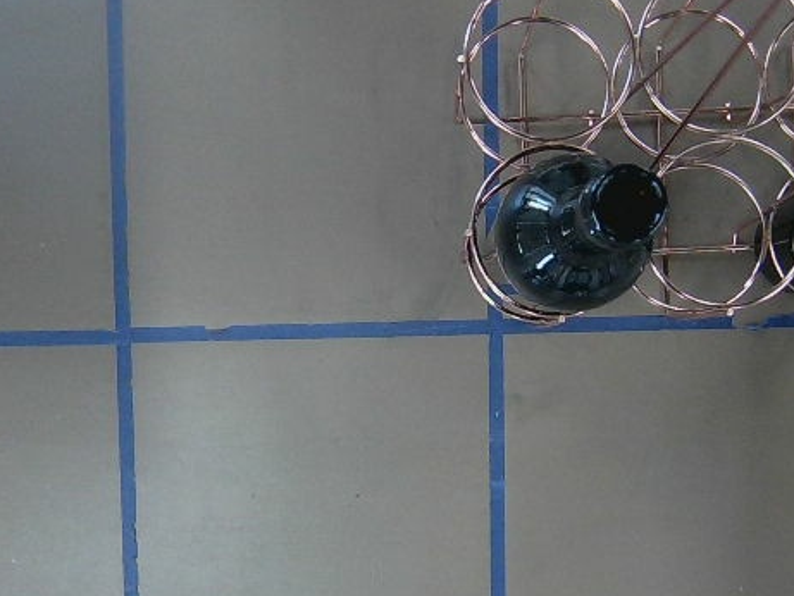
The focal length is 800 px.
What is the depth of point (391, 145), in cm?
51.5
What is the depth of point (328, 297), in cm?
52.0
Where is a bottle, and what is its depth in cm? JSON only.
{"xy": [557, 245], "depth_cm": 33.5}
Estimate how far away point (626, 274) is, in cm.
34.8
